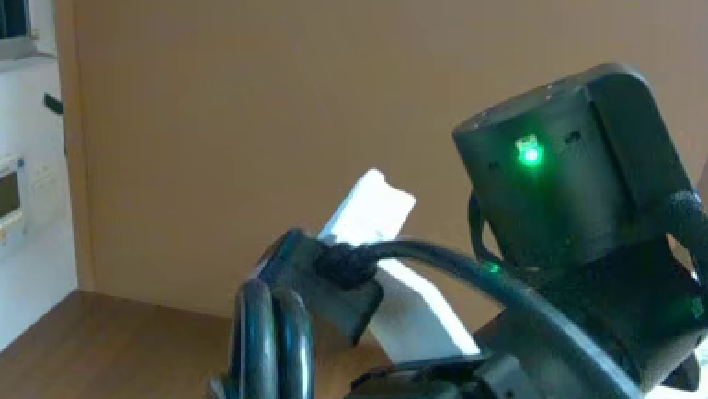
Input: Estimate how far from the lens pixel x=350, y=234 is.
1. 85 cm
2. 42 cm
3. 21 cm
Output: 3
Input: How much distance separates the camera from pixel x=381, y=199?
1. 37 cm
2. 21 cm
3. 64 cm
Output: 2
Input: In terms of distance from the camera, does pixel x=440, y=317 exceed pixel x=657, y=61?
1. Yes
2. No
Output: 2
Input: How far is pixel x=118, y=173 from pixel x=657, y=61?
1. 44 cm
2. 72 cm
3. 27 cm
4. 17 cm
Output: 2
Input: Is pixel x=179, y=216 out past 190 cm from the camera?
1. No
2. Yes
Output: 1
